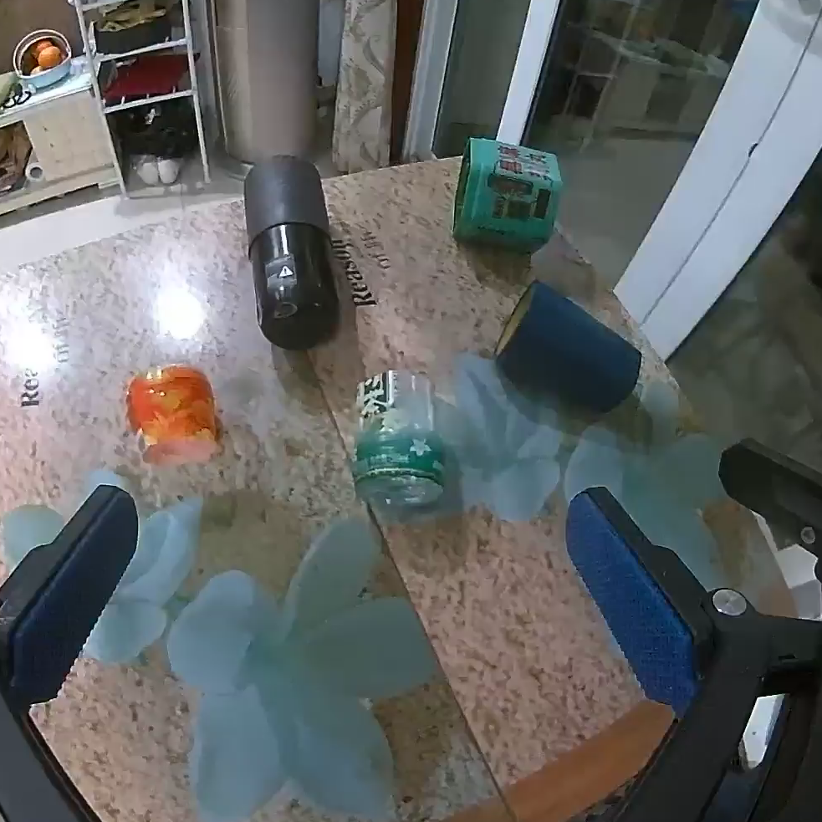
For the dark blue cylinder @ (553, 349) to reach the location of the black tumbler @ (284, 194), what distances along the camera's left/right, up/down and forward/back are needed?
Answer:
0.217 metres to the left / 0.134 metres up / 0.050 metres forward
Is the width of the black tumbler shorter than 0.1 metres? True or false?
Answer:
True
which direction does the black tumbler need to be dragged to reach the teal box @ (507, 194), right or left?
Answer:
Right
